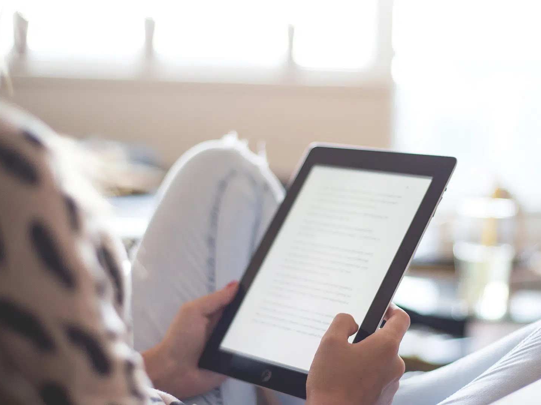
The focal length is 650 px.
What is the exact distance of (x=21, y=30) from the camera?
2.75 metres

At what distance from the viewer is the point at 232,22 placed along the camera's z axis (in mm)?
3044

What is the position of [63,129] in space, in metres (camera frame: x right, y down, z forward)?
(-0.89, -0.32, 2.77)

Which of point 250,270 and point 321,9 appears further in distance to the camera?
point 321,9

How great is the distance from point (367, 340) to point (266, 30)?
2.69 m

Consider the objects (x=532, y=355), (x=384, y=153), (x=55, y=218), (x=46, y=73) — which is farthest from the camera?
(x=46, y=73)

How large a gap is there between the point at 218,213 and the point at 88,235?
53cm

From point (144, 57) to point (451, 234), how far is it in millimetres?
1674

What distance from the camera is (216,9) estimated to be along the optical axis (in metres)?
3.01

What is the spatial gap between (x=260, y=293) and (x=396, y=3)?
2829 millimetres

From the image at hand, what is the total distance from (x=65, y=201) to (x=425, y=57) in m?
3.32

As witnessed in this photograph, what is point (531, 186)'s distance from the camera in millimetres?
3675

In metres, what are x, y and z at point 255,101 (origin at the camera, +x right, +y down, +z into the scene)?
(-0.07, -0.48, 3.04)

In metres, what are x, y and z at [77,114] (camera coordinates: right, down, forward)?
(-0.83, -0.38, 2.78)

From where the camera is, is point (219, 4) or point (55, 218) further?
point (219, 4)

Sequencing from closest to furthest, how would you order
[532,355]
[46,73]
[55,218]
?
1. [55,218]
2. [532,355]
3. [46,73]

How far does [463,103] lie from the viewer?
3565 millimetres

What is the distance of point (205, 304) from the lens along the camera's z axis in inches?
32.4

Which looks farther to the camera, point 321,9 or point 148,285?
point 321,9

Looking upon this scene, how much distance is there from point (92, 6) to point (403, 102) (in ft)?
5.46

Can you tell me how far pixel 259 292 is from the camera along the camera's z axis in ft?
2.69

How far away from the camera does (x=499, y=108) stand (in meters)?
3.61

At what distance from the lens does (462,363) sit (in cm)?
80
